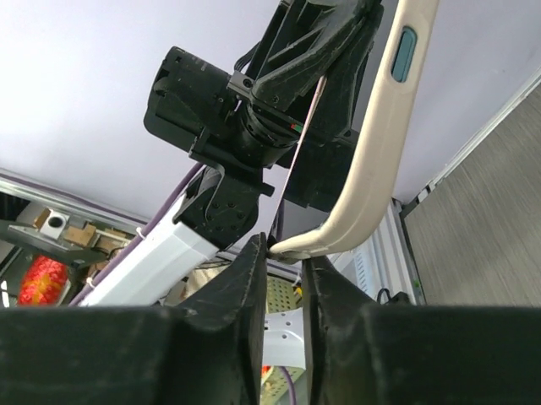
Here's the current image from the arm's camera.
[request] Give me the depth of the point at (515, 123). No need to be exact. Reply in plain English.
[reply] 18 inches or so.
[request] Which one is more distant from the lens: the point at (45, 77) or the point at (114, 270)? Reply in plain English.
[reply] Farther: the point at (45, 77)
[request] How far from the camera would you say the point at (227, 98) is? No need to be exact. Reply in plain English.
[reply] 11 inches or so.
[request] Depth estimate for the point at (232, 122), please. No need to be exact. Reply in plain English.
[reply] The depth is 11 inches.
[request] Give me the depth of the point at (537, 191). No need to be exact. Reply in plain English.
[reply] Roughly 16 inches from the viewpoint.
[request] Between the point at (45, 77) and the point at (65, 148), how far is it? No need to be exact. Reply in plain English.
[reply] About 5 inches.
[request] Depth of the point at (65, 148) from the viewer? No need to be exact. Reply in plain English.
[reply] 27 inches or so.
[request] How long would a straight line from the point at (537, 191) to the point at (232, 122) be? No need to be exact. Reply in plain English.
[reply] They're about 14 inches apart.
